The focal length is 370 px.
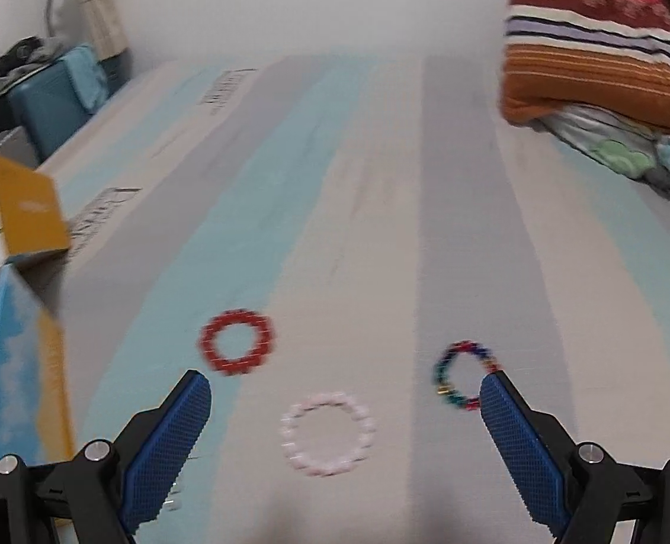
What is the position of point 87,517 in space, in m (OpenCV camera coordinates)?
(-0.048, 0.046, 0.045)

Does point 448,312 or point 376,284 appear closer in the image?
point 448,312

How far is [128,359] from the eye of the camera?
32.4 cm

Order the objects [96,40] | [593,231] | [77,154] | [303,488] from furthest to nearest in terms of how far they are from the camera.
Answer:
1. [96,40]
2. [77,154]
3. [593,231]
4. [303,488]

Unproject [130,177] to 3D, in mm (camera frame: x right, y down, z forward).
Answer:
(-400, -185, 615)

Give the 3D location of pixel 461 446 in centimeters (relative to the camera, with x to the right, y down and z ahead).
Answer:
(9.8, 13.7, 25.1)

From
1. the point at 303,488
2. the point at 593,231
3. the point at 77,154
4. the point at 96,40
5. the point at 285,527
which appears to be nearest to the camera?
the point at 285,527

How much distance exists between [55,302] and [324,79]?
800 millimetres

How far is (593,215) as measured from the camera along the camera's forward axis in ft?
1.507

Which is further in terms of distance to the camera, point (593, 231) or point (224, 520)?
point (593, 231)

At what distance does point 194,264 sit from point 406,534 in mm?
364

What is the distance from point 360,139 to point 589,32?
544 mm

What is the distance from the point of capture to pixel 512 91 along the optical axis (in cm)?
64.0

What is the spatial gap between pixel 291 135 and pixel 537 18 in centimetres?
58.6

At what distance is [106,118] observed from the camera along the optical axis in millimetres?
852

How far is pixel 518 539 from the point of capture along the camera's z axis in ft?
0.625

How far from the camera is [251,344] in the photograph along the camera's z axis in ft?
1.091

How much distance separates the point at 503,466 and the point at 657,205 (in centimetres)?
60.4

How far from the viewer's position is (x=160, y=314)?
0.366 meters

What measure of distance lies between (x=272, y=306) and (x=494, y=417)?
0.954 ft

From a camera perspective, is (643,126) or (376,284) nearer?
(376,284)

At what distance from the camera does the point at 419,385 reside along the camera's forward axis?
0.960 feet

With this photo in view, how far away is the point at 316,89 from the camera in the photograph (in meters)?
0.818
